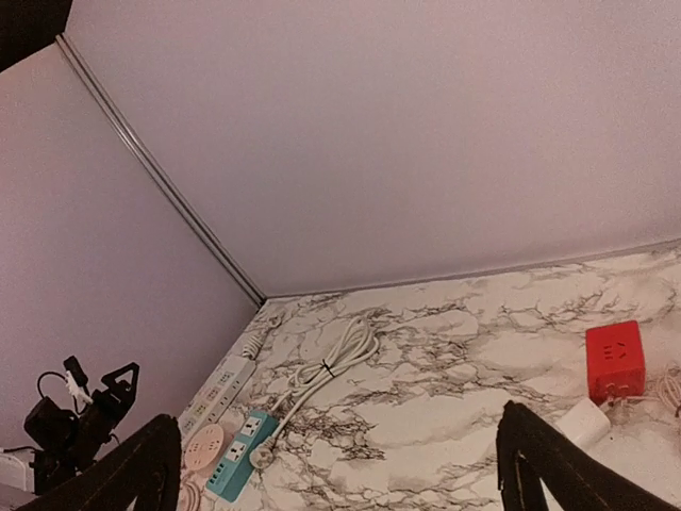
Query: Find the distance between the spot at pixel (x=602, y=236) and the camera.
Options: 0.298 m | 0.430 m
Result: 0.430 m
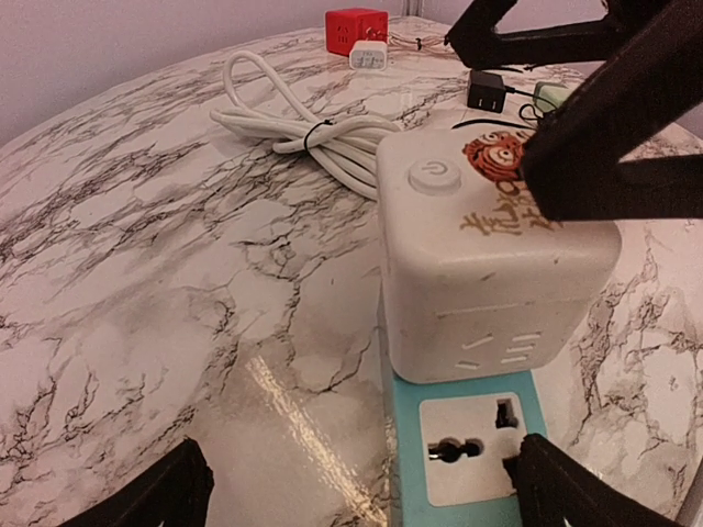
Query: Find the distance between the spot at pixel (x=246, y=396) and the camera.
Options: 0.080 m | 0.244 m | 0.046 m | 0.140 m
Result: 0.140 m
